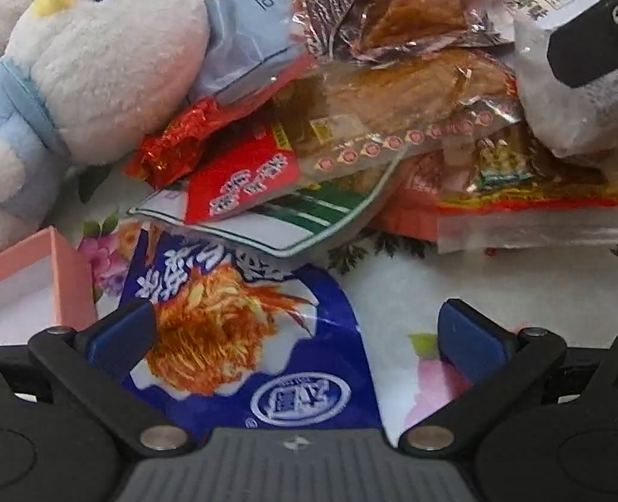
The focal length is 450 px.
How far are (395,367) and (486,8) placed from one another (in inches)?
7.11

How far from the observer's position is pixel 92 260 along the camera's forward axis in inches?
8.50

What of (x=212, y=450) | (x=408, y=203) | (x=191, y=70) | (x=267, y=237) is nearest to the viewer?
(x=212, y=450)

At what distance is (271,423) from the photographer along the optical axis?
13.9 cm

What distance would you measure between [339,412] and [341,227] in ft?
0.201

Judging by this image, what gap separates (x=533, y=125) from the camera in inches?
5.71

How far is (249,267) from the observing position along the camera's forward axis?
15.6 centimetres

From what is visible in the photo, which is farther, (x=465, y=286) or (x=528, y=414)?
(x=465, y=286)

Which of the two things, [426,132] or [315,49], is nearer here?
[426,132]

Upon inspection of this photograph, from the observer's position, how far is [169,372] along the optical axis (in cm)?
15.5

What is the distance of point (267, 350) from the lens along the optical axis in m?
0.143

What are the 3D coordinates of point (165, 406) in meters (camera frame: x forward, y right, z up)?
(0.152, -0.051, -0.058)

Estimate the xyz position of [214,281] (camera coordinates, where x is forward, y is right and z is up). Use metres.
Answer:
(0.151, -0.032, -0.011)

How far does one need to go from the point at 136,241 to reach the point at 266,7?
15.5cm

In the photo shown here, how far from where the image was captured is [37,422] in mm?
58

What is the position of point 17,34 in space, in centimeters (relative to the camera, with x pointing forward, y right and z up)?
(18.5, -15.7, 11.1)

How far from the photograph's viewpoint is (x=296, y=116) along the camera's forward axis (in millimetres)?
188

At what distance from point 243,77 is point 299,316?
0.492 ft

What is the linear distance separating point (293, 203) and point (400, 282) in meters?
0.052

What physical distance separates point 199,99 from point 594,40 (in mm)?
188

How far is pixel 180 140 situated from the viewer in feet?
0.632

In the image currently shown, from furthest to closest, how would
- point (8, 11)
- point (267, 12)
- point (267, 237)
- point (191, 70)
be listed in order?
point (8, 11)
point (267, 12)
point (191, 70)
point (267, 237)

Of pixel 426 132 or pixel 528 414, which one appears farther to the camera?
pixel 426 132
